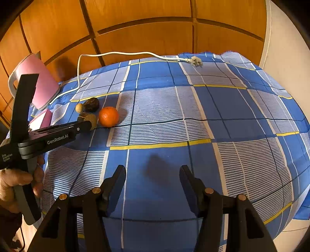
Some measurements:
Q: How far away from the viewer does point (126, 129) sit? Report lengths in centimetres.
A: About 21.1cm from the camera.
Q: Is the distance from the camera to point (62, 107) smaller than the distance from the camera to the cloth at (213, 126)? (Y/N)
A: N
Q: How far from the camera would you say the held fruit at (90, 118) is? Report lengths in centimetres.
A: Maybe 20.6cm.
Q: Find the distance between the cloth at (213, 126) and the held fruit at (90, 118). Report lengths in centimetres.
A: About 22.7cm, straight-line.
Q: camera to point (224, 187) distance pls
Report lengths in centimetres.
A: Roughly 12.9cm from the viewpoint.
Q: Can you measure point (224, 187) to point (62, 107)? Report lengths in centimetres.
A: ~43.8cm
